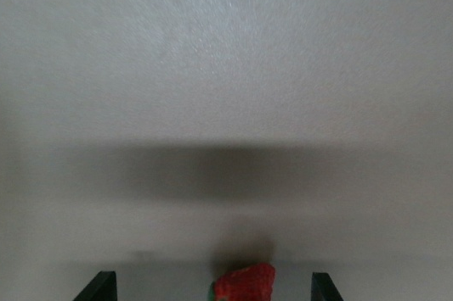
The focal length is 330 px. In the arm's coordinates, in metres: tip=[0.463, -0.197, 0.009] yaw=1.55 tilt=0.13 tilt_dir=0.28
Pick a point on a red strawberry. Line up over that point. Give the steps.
Red strawberry: at (239, 296)
Spot straight below the gripper: (214, 279)
Error right in the picture ~ 0.012 m
Error up in the picture ~ -0.001 m
Picture right, in the arm's axes = (cos(yaw), sin(yaw)) = (cos(1.55), sin(1.55)) = (0.021, 1.000)
Picture up, in the arm's axes = (-sin(yaw), cos(yaw)) = (-1.000, 0.021)
Move = error right * picture right + error up * picture up = 0.012 * (0.021, 1.000) + (-0.001) * (-1.000, 0.021) = (0.001, 0.012) m
New position = tip + move = (0.463, -0.197) + (0.001, 0.012) = (0.464, -0.185) m
Length of the move = sqrt(0.001**2 + 0.012**2) = 0.012 m
Already lined up (within 0.02 m)? 0.012 < 0.02, so yes
